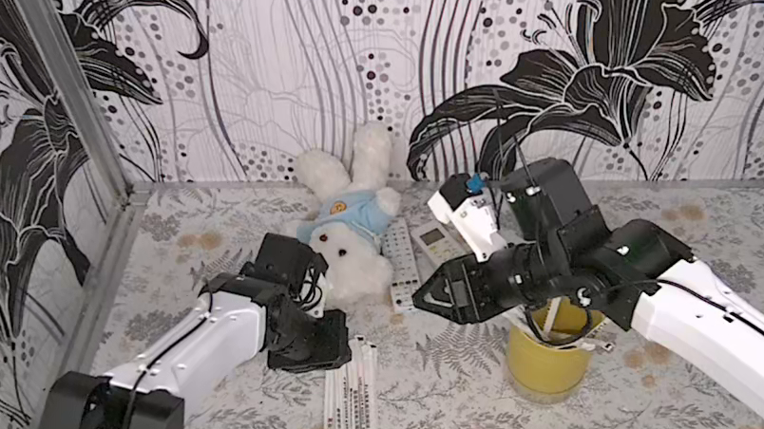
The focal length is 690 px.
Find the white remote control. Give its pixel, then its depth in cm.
(397, 244), 113.1 cm
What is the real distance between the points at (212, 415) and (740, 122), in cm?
97.9
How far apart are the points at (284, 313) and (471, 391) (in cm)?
36.9
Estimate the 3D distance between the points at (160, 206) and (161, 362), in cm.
74.0
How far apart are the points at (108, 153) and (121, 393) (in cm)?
80.7
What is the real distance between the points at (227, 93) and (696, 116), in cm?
78.3
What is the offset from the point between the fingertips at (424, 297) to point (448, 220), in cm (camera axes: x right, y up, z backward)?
2.3, 8.3, 6.0
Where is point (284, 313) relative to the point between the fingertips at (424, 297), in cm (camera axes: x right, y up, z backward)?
-14.5, -1.3, 5.0
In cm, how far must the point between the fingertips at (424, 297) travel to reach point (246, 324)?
20.7
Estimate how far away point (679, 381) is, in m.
0.990
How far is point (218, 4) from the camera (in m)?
1.008
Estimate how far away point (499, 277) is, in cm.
66.9
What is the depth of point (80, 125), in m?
1.141
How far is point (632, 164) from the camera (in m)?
1.254
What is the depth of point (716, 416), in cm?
95.6
